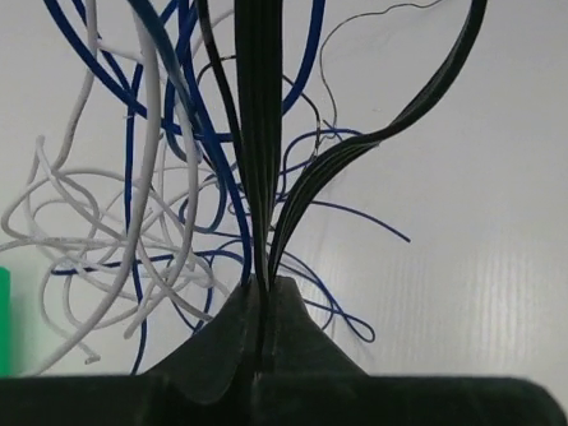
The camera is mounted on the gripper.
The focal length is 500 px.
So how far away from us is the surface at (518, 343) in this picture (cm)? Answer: 31.2
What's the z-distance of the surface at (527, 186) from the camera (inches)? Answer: 14.6
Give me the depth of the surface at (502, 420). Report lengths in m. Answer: 0.031
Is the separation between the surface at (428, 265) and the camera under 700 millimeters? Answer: Yes.
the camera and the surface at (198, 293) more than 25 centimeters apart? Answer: Yes.
